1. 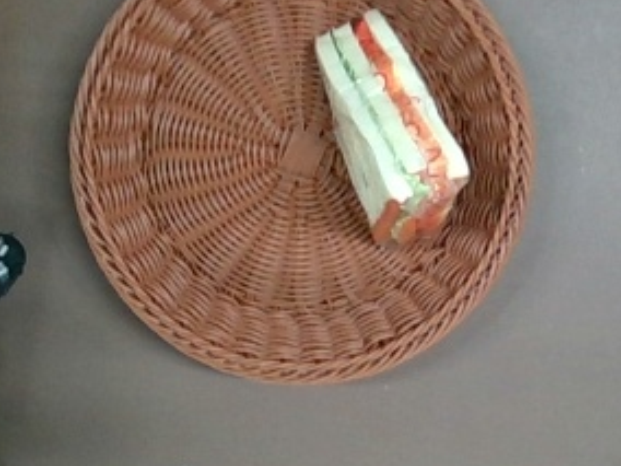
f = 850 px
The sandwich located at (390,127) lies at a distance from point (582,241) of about 19.3 centimeters.
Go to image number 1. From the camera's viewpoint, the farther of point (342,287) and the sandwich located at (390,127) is point (342,287).
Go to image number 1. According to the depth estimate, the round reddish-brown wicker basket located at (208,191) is 57.6 centimeters from the camera.
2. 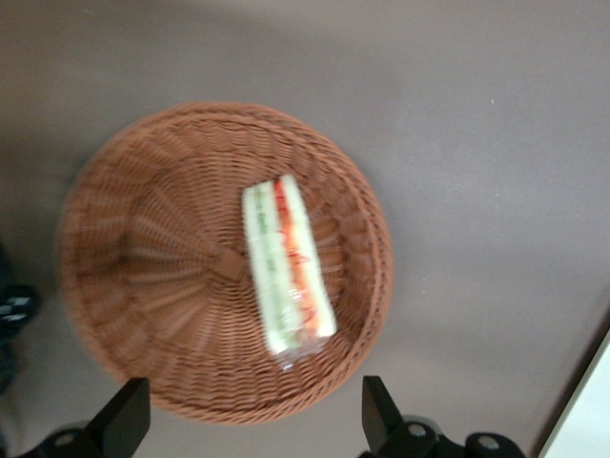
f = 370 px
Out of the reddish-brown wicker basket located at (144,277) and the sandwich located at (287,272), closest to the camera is the sandwich.
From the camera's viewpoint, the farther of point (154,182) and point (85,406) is point (85,406).
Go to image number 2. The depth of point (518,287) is 38.1 centimeters.
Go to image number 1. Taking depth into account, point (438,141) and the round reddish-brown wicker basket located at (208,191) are 17.3 centimeters apart.
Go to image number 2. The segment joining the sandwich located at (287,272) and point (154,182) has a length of 16.3 centimeters.
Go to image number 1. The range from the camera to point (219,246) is 57.9 centimeters.
